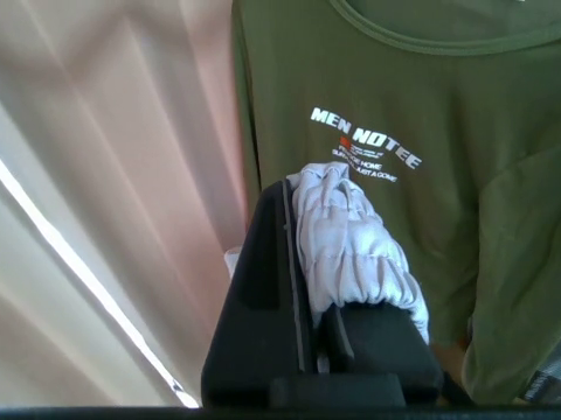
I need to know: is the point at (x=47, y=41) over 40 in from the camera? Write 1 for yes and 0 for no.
0

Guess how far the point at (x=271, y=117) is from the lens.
19.3 in

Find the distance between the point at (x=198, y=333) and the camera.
32.0 in

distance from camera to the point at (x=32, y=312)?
22.3 in

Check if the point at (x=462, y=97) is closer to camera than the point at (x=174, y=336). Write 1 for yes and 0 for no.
1

